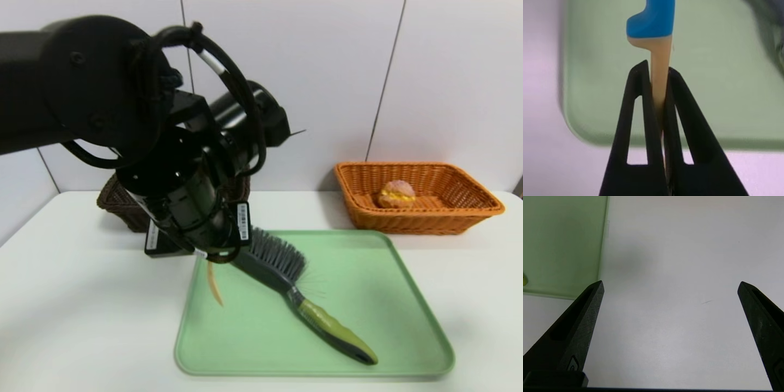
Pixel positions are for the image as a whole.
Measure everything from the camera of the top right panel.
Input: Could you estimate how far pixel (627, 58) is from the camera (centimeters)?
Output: 24.6 centimeters.
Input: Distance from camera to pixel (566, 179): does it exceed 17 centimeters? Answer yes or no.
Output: Yes.
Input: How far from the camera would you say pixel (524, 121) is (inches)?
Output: 10.0 inches.
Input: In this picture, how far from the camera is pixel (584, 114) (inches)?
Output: 10.1 inches.
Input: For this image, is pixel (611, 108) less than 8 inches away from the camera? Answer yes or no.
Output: No.
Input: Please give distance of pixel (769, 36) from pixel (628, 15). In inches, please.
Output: 4.7 inches.
